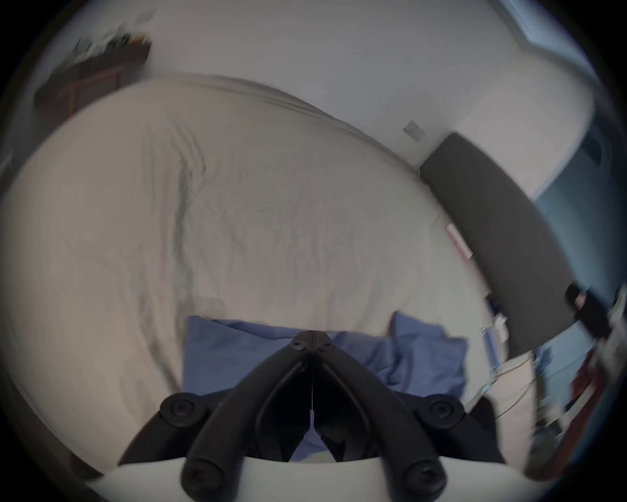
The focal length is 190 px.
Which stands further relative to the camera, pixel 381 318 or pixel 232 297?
pixel 381 318

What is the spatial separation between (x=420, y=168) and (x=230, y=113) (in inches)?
56.95

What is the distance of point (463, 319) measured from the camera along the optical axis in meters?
0.387

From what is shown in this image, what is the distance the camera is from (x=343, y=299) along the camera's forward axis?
256 millimetres

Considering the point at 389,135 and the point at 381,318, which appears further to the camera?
the point at 389,135

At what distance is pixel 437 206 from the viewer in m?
0.915

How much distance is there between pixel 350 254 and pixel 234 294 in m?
0.201

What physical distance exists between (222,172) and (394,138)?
133.3cm

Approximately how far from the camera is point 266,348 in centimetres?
17.2

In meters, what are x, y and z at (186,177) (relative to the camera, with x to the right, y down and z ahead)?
(-0.210, -0.122, 0.243)

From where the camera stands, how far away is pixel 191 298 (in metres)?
0.166

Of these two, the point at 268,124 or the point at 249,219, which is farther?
the point at 268,124

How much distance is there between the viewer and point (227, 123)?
395 mm

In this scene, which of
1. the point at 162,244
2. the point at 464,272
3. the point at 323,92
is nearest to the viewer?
the point at 162,244

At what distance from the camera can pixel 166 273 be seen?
16.4cm

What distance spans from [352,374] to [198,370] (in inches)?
6.21

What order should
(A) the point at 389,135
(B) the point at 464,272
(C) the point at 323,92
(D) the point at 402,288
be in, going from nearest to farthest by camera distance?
(D) the point at 402,288, (B) the point at 464,272, (C) the point at 323,92, (A) the point at 389,135

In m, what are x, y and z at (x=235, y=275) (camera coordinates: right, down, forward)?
(-0.093, 0.027, 0.206)

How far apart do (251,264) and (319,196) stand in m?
0.219

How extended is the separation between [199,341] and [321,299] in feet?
0.516

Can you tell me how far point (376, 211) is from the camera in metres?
0.457

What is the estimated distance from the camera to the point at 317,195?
0.372 m

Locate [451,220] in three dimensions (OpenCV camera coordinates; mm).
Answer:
(837, -189, 921)
